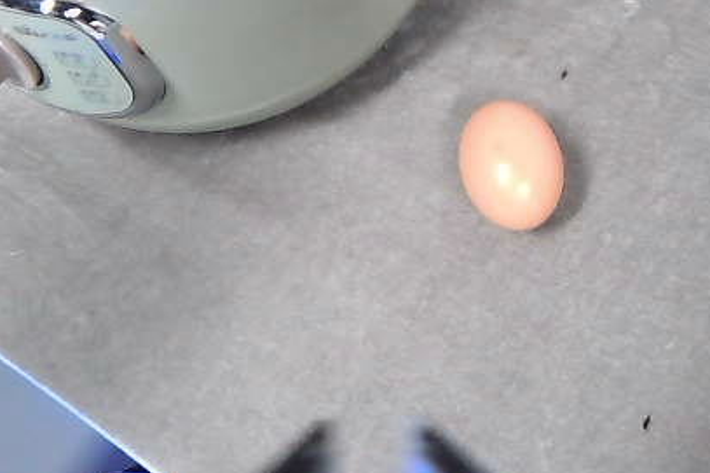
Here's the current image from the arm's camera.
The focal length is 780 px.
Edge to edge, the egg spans 1.7 in.
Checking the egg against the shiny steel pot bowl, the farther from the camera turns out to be the egg.
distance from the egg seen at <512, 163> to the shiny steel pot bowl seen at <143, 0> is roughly 6.1 in
